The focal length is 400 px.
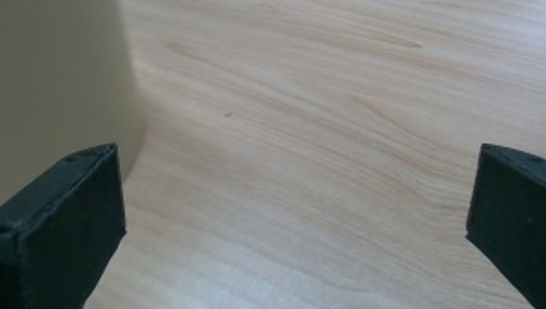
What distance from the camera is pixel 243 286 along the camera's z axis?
15.5 centimetres

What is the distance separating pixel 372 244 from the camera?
166 millimetres

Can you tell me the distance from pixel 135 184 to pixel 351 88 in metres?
0.12

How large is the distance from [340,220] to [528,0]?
8.60 inches

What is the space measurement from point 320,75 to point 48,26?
14.3 centimetres

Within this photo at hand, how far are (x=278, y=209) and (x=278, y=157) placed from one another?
28 mm

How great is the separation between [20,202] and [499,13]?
0.29 metres

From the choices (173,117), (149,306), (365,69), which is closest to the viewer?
(149,306)

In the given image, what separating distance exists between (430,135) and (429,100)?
0.02m

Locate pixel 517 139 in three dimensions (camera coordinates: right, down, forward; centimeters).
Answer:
(12.1, -0.8, 19.8)

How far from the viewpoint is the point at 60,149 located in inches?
5.54

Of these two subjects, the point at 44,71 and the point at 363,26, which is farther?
the point at 363,26

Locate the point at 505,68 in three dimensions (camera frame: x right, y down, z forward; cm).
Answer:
(13.4, -5.0, 22.7)

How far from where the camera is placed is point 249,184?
0.594 feet

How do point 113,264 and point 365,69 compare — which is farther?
point 365,69

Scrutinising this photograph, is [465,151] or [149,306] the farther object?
[465,151]

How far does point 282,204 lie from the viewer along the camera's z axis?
0.576 feet

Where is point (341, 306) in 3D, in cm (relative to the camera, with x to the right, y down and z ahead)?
(2.6, 5.7, 15.2)

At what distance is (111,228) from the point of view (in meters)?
0.08

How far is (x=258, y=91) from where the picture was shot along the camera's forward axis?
0.704 feet

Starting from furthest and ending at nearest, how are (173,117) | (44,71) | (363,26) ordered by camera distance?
(363,26), (173,117), (44,71)

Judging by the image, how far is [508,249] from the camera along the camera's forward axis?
0.272 feet

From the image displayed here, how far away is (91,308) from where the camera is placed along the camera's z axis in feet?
0.49
